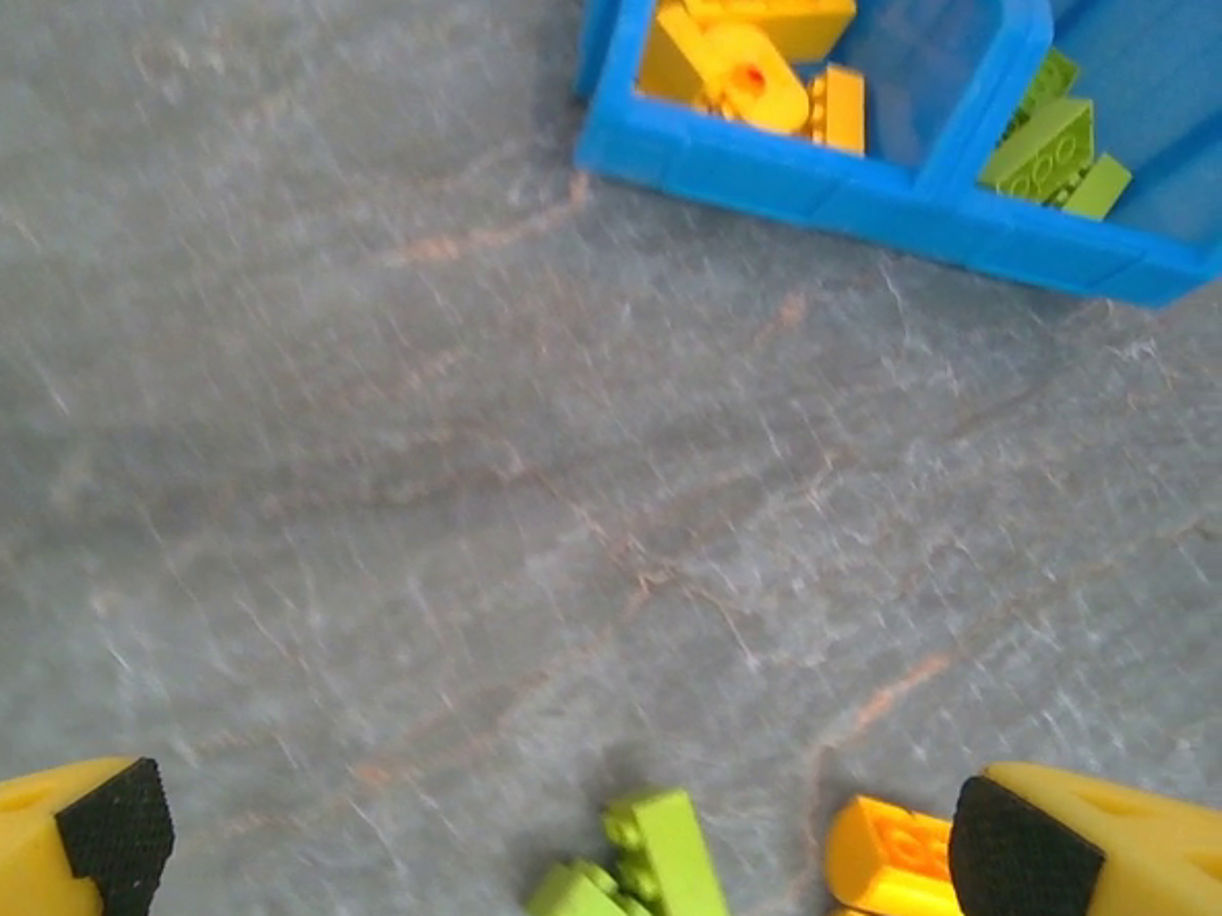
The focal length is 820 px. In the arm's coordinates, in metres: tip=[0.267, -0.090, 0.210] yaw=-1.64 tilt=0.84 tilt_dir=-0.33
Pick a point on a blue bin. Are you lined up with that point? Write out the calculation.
Blue bin: pixel (948, 67)
Spot straight below the gripper: (405, 797)
Error right in the picture ≈ 0.194 m
Error up in the picture ≈ 0.279 m
Picture right, in the arm's axes = (cos(yaw), sin(yaw)) = (cos(-1.64), sin(-1.64)) = (-0.069, -0.998)
Picture up, in the arm's axes = (-sin(yaw), cos(yaw)) = (0.998, -0.069)
Move = error right × picture right + error up × picture up = 0.194 × (-0.069, -0.998) + 0.279 × (0.998, -0.069) = (0.265, -0.213) m
Target = tip + move = (0.267, -0.090) + (0.265, -0.213) = (0.532, -0.303) m
Distance to move = √(0.265² + (-0.213)²) = 0.340 m
Lined up (within 0.02 m)? 0.340 ≥ 0.02, so no
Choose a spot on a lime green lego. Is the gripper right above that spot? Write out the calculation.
Lime green lego: pixel (664, 867)
Spot straight below the gripper: (405, 797)
Error right in the picture ≈ 0.079 m
Error up in the picture ≈ -0.022 m
Picture right, in the arm's axes = (cos(yaw), sin(yaw)) = (cos(-1.64), sin(-1.64)) = (-0.069, -0.998)
Picture up, in the arm's axes = (-sin(yaw), cos(yaw)) = (0.998, -0.069)
Move = error right × picture right + error up × picture up = 0.079 × (-0.069, -0.998) + (-0.022) × (0.998, -0.069) = (-0.027, -0.077) m
Target = tip + move = (0.267, -0.090) + (-0.027, -0.077) = (0.240, -0.167) m
Distance to move = √((-0.027)² + (-0.077)²) = 0.082 m
Lined up (within 0.02 m)? 0.082 ≥ 0.02, so no
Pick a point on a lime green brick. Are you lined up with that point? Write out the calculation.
Lime green brick: pixel (1049, 149)
Spot straight below the gripper: (405, 797)
Error right in the picture ≈ 0.291 m
Error up in the picture ≈ 0.297 m
Picture right, in the arm's axes = (cos(yaw), sin(yaw)) = (cos(-1.64), sin(-1.64)) = (-0.069, -0.998)
Picture up, in the arm's axes = (-sin(yaw), cos(yaw)) = (0.998, -0.069)
Move = error right × picture right + error up × picture up = 0.291 × (-0.069, -0.998) + 0.297 × (0.998, -0.069) = (0.276, -0.311) m
Target = tip + move = (0.267, -0.090) + (0.276, -0.311) = (0.543, -0.401) m
Distance to move = √(0.276² + (-0.311)²) = 0.416 m
Lined up (within 0.02 m)? 0.416 ≥ 0.02, so no
